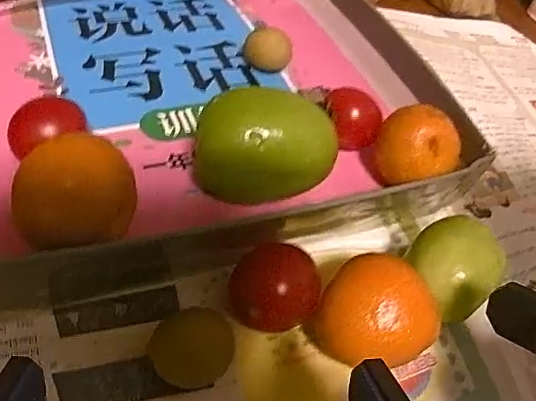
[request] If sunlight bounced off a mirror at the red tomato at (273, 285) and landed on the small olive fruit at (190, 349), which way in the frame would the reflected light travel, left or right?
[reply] left
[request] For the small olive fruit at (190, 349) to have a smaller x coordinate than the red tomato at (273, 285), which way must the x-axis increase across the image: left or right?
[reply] right
